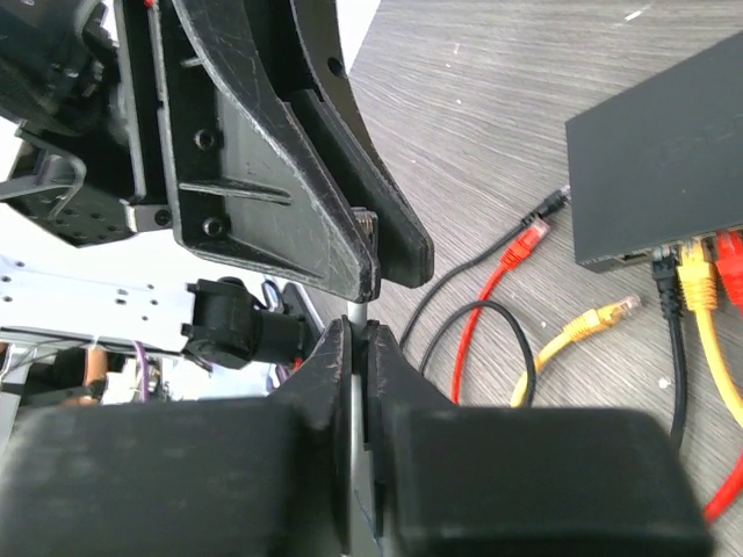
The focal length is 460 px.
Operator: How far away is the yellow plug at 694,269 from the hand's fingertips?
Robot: 17.5 centimetres
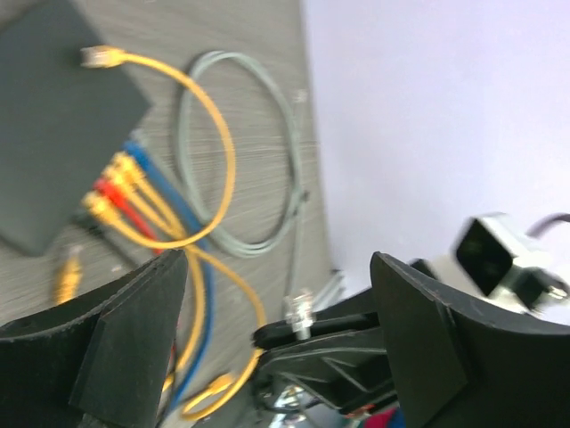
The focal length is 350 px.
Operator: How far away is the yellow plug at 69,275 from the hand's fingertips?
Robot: 18.0 centimetres
